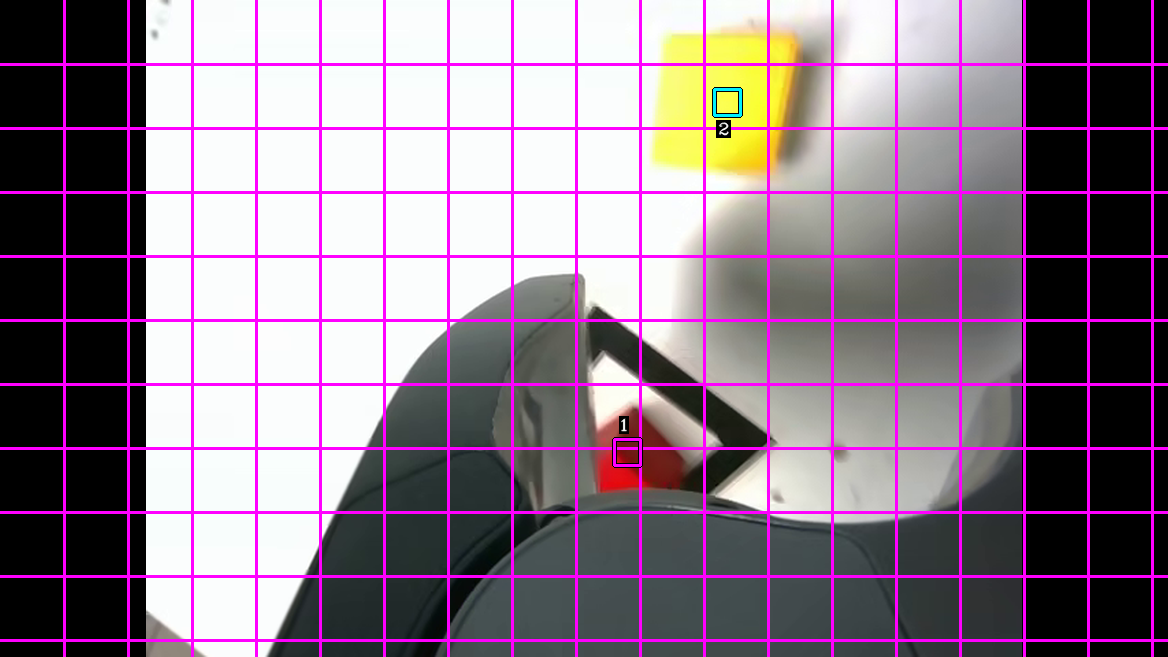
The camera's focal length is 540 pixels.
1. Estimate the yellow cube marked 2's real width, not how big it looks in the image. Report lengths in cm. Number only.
4.1
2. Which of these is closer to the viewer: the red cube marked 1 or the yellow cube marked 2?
yellow cube
